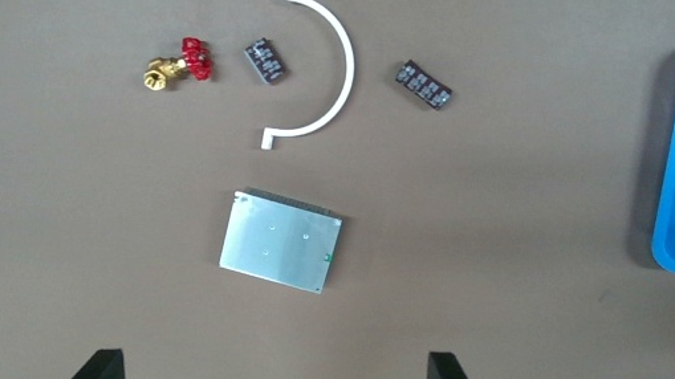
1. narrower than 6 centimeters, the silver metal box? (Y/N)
N
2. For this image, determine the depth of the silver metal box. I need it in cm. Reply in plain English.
The z-distance from the camera to the silver metal box is 62.0 centimeters.
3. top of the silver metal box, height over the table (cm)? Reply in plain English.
The top of the silver metal box is 3.6 centimeters above the table.
